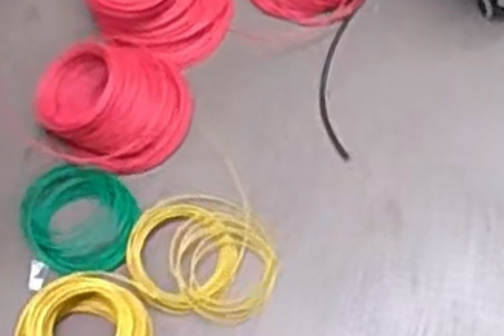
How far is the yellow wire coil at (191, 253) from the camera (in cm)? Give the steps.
Endpoints: (124, 261), (278, 261)
Physical span ≈ 25.8 cm
Apparent span = 278 − 124 = 154 px
Focal length ≈ 930 px
Depth = focal length × physical span ÷ apparent span = 930 × 25.8 ÷ 154 = 155.8 cm
